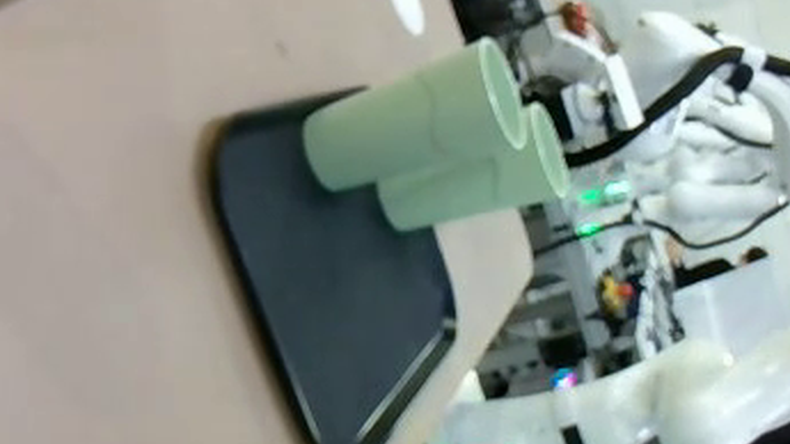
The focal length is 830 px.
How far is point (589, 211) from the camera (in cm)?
263.2
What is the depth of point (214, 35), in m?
0.556
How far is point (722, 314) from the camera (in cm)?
262.9
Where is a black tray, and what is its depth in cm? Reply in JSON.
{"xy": [346, 294], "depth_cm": 64.5}
